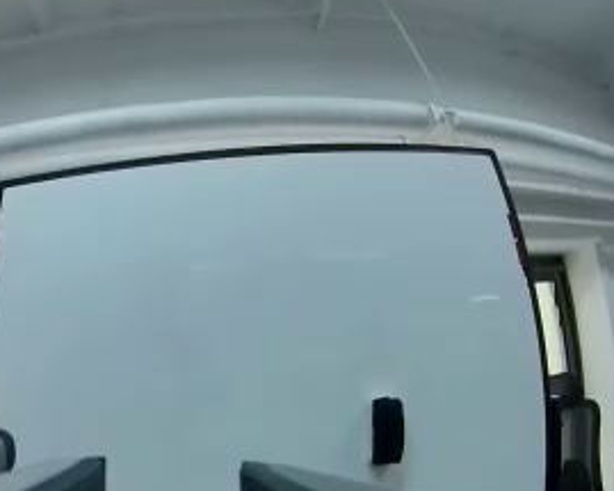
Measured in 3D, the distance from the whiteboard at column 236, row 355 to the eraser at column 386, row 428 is 308mm.
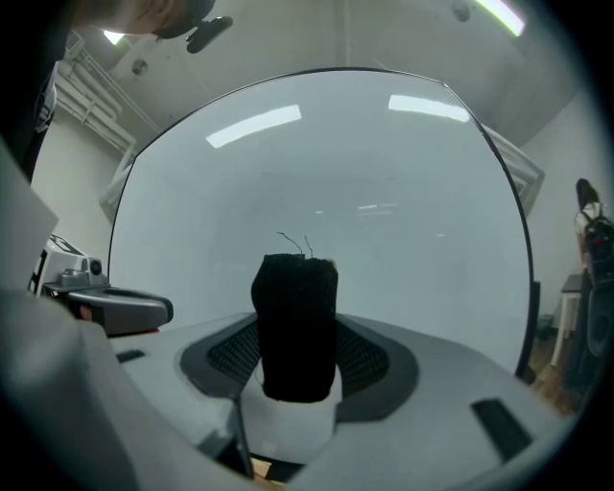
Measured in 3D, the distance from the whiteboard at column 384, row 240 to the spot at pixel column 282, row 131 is 250mm.
